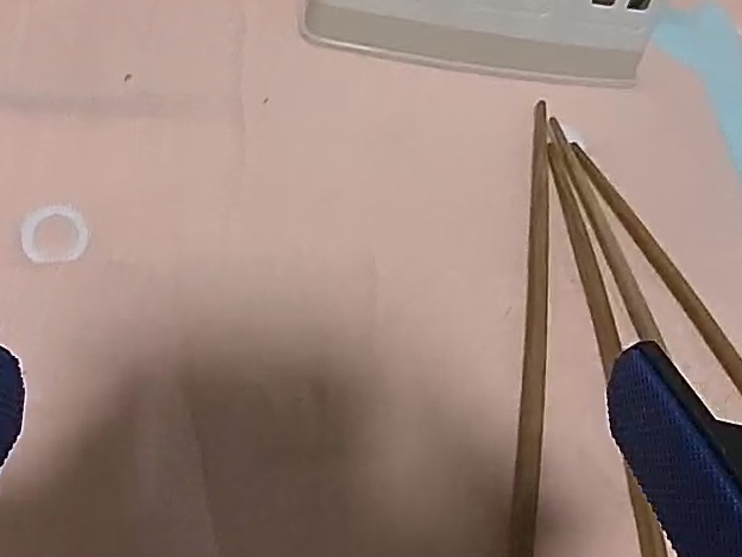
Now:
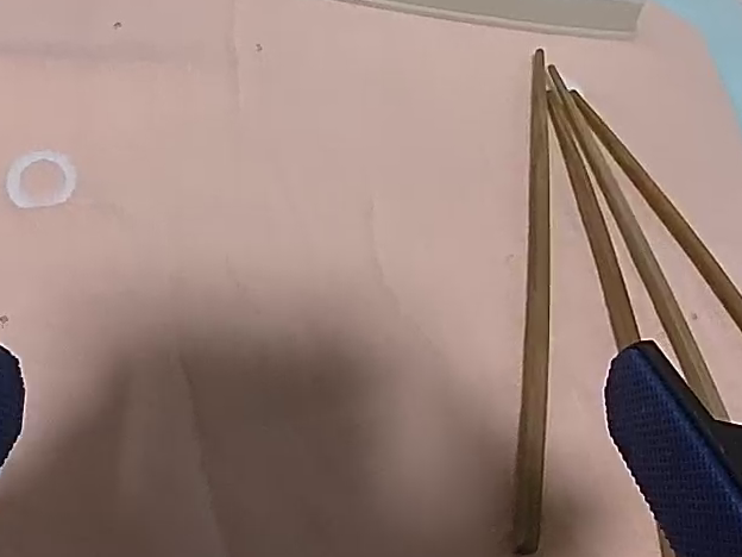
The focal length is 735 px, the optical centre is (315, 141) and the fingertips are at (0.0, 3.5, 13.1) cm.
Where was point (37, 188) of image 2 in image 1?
[51, 243]
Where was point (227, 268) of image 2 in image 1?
[235, 321]
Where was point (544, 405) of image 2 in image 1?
[539, 455]
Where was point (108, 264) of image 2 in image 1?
[120, 319]
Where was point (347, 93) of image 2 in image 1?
[352, 147]
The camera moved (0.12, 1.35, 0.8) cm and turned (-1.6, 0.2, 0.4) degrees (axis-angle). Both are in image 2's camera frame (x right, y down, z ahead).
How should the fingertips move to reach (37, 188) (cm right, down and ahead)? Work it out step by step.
In image 1: (51, 243)
Lens distortion: too large to triangulate
Depth by eye ≈ 24.0 cm
Right of the camera ≈ -9.6 cm
Down from the camera ≈ 1.6 cm
Offset = (right, down, depth) − fingertips = (-9.6, 1.6, 24.0) − (0.0, 3.5, 13.1) = (-9.6, -1.9, 10.9) cm
Would the fingertips close on that exact spot? no
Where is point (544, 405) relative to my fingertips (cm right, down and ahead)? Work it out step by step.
In image 1: (539, 455)
Lens distortion: too large to triangulate
Depth by eye ≈ 20.7 cm
Right of the camera ≈ 7.0 cm
Down from the camera ≈ 8.1 cm
Offset = (right, down, depth) − fingertips = (7.0, 8.1, 20.7) − (0.0, 3.5, 13.1) = (7.0, 4.6, 7.6) cm
Would the fingertips close on that exact spot? no
